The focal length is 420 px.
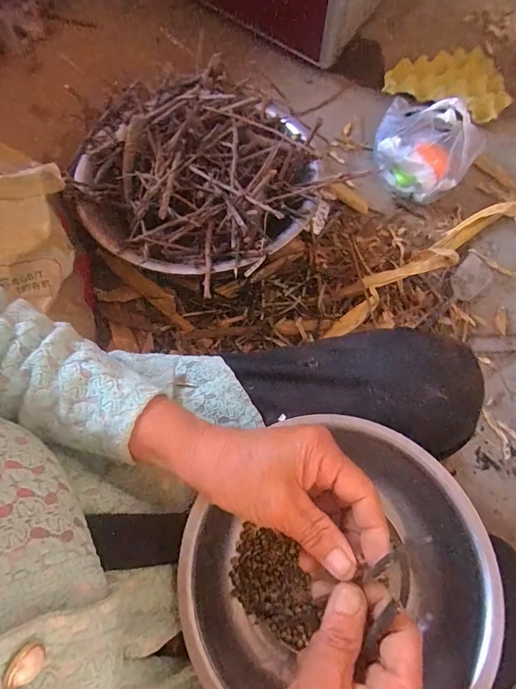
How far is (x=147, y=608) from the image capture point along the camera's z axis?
0.263 meters

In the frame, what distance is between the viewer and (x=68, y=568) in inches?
8.15

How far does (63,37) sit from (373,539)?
1.143m

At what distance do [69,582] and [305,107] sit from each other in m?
0.930

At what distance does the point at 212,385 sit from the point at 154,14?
95.0 cm

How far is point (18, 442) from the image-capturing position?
24.4 cm

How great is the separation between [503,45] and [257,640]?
1.209m

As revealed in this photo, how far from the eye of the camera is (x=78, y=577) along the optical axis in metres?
0.208

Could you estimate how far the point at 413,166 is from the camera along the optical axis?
77.0 centimetres

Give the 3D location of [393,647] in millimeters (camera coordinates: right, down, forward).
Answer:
(69, 154, 211)

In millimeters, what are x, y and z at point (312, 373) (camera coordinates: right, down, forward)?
(44, 23, 334)

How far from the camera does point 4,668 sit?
0.165m

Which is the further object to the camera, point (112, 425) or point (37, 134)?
point (37, 134)

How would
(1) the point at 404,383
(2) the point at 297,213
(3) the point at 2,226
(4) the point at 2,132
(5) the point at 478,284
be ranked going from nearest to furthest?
(1) the point at 404,383 < (3) the point at 2,226 < (2) the point at 297,213 < (5) the point at 478,284 < (4) the point at 2,132

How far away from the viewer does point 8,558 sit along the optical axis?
19.0 cm

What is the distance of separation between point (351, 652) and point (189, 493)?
0.494 feet

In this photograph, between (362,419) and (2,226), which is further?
(2,226)

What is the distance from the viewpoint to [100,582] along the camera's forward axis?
0.215 metres

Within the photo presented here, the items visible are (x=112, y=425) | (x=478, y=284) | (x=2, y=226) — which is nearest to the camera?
(x=112, y=425)

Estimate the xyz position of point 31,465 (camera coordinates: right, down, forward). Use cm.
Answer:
(-12.9, 6.9, 23.7)

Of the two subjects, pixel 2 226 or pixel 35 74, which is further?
pixel 35 74

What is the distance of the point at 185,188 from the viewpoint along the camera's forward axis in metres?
0.683

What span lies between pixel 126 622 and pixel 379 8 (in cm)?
117.2
